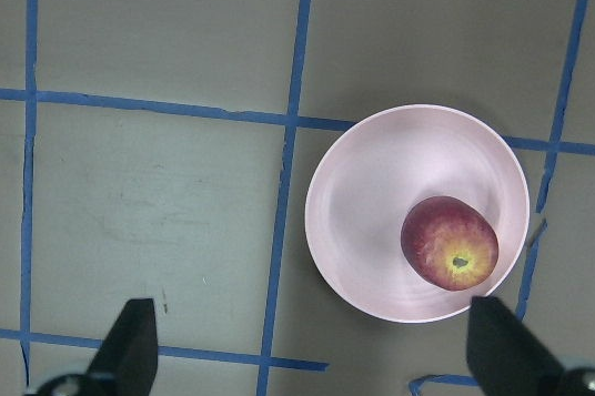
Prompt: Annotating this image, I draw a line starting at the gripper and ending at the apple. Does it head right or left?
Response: Right.

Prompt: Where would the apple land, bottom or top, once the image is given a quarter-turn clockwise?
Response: Bottom.

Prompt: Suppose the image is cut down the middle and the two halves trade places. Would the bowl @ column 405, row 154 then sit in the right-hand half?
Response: No.

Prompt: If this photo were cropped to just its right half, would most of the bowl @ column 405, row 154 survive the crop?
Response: Yes.

